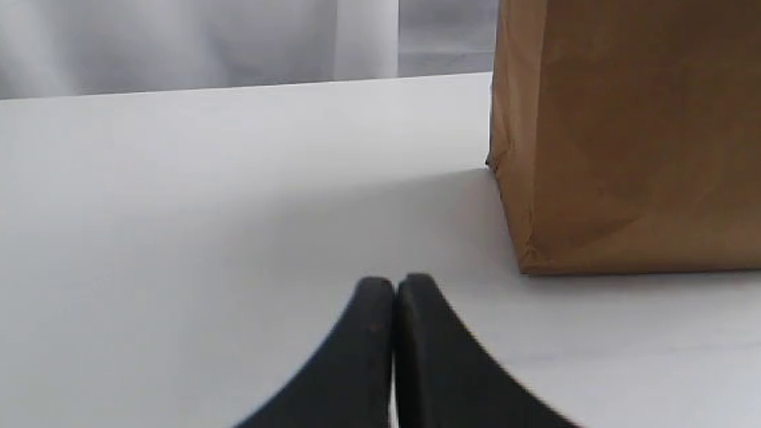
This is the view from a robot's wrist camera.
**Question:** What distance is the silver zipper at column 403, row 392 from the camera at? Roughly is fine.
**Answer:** Not found.

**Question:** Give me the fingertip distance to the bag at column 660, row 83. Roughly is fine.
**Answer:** 260 millimeters.

